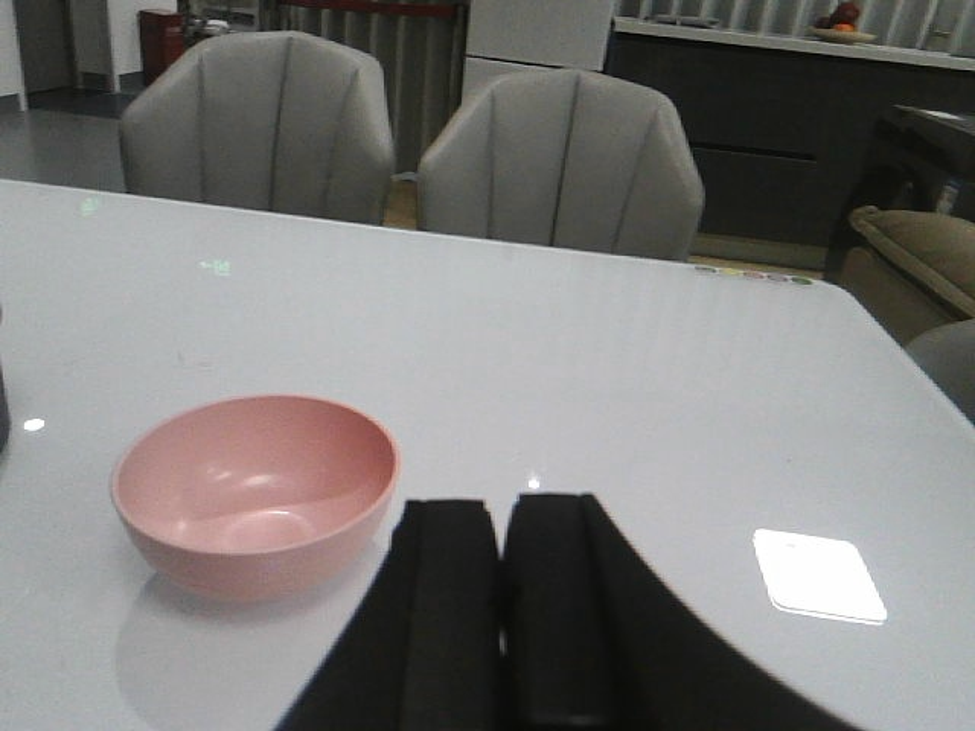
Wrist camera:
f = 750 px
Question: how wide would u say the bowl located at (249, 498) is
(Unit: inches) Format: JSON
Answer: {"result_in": 4.8}

